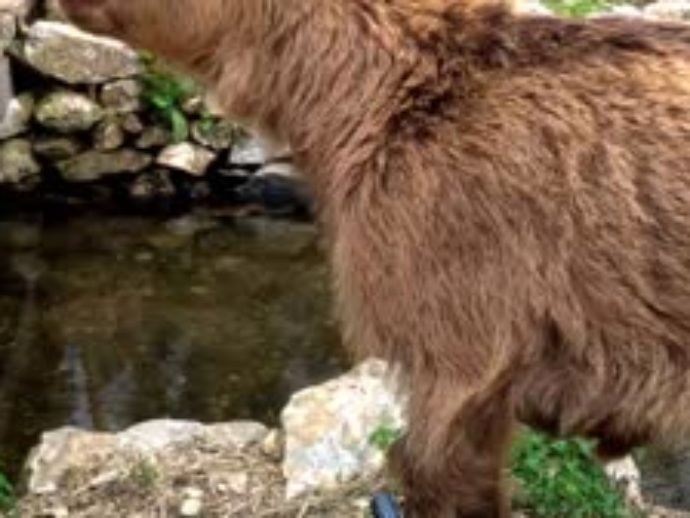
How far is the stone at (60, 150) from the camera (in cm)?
919.5
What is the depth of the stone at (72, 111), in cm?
910.9
